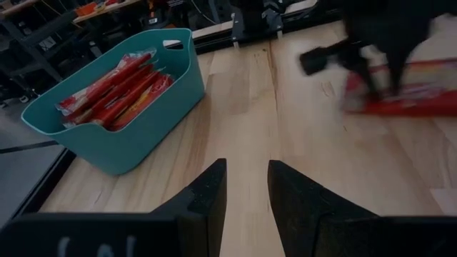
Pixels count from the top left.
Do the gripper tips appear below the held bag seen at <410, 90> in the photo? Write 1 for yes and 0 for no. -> 1
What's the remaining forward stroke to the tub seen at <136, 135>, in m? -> 0.224
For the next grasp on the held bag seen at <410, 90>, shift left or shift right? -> right
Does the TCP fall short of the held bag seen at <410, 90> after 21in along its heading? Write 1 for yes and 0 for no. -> 0
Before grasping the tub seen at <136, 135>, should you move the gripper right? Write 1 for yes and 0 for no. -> 0
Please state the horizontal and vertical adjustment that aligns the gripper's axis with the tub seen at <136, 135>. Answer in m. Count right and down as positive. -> -0.152, 0.069
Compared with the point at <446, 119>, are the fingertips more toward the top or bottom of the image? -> bottom
